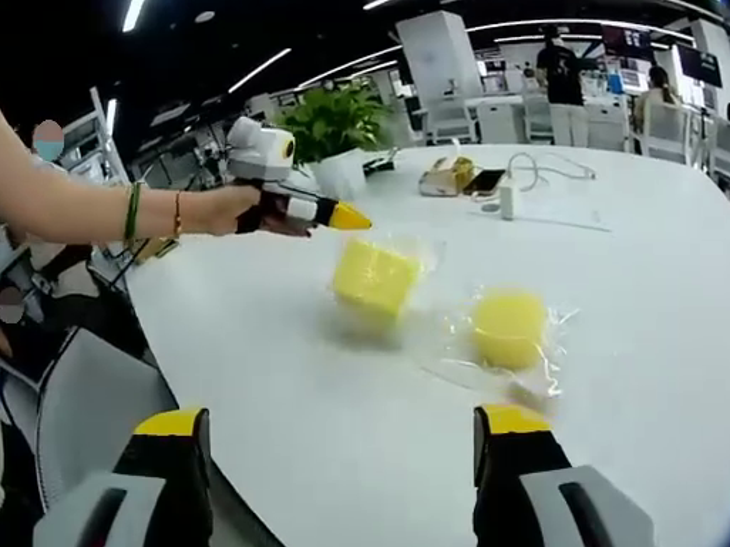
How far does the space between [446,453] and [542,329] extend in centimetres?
13.9

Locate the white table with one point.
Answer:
(679, 314)

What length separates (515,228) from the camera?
463 mm

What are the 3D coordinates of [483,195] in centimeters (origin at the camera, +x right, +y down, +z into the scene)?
(26.0, -17.0, 60.7)

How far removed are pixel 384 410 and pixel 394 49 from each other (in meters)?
5.887

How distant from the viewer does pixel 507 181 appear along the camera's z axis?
0.482 metres

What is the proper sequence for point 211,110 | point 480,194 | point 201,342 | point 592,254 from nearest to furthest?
1. point 592,254
2. point 201,342
3. point 480,194
4. point 211,110

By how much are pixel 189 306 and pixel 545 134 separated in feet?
10.615

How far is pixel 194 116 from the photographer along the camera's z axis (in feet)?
14.553

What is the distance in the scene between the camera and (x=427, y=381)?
279 millimetres

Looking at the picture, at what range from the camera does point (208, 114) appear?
4567mm

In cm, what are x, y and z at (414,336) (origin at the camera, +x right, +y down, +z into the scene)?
(5.7, 7.2, 33.4)

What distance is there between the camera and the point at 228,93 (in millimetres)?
4535

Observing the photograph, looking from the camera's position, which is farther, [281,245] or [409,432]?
[281,245]

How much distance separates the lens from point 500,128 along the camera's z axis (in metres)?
2.639

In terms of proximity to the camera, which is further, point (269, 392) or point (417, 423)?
point (269, 392)

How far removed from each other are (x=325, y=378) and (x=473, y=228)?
0.359 metres

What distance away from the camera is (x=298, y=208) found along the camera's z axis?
0.325 meters

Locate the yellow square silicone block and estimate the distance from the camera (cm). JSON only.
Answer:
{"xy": [376, 275], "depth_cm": 34.7}
